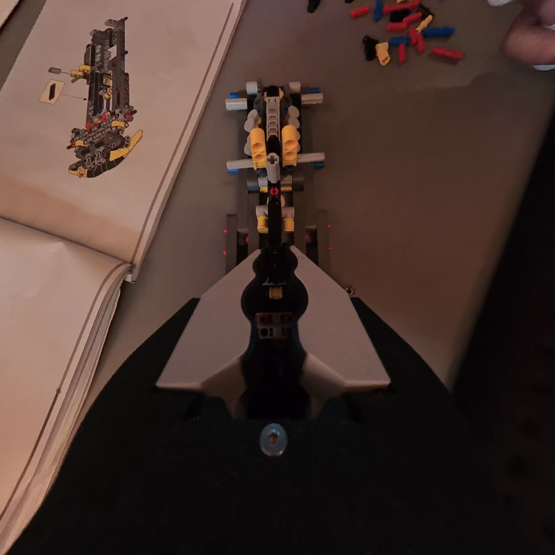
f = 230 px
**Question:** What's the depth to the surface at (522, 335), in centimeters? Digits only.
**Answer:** 13.5

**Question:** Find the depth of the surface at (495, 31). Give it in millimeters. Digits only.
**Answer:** 188

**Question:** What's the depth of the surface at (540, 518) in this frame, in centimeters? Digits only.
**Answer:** 11.9

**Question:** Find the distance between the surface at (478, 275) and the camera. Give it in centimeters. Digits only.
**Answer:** 16.0

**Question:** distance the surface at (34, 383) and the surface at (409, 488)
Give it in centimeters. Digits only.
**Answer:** 23.2

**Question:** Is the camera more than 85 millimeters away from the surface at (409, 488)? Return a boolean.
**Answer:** False

